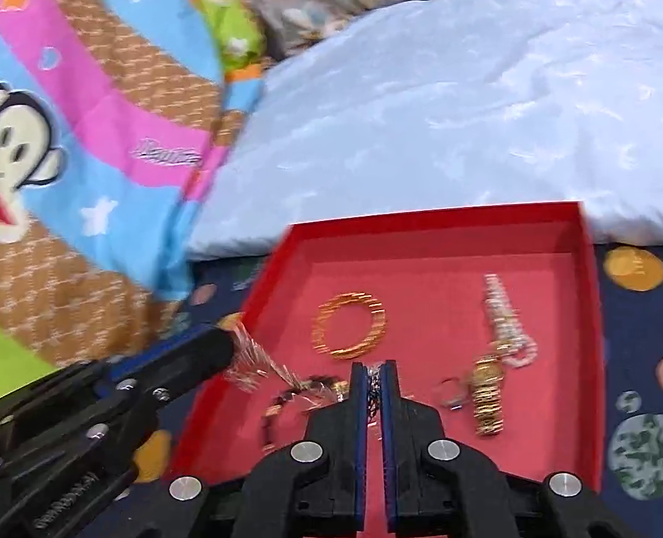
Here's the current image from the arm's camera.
- Please report the distance between the lens and the spot at pixel (374, 68).
A. 282mm
B. 589mm
- B
- The spot at pixel (325, 340) — depth?
A. 298mm
B. 539mm
- A
- which one closer to camera, the spot at pixel (564, 164) or the spot at pixel (54, 126)?
A. the spot at pixel (54, 126)
B. the spot at pixel (564, 164)
- B
- Please tell me the depth of the spot at pixel (166, 63) as seen from the camera.
A. 2555mm
B. 573mm
C. 1210mm
- B
- Give me the range from the camera to the spot at pixel (469, 150).
A. 197mm
B. 333mm
- B
- What distance is there between the spot at pixel (564, 164) and the spot at pixel (374, 68)?
A. 423mm
B. 235mm
- A
- Estimate depth: the spot at pixel (335, 149).
A. 429mm
B. 210mm
C. 103mm
- A
- What is the true 3D distance from the spot at pixel (469, 150) to the spot at pixel (166, 63)?
A. 204mm
B. 334mm
C. 125mm
D. 545mm
- D
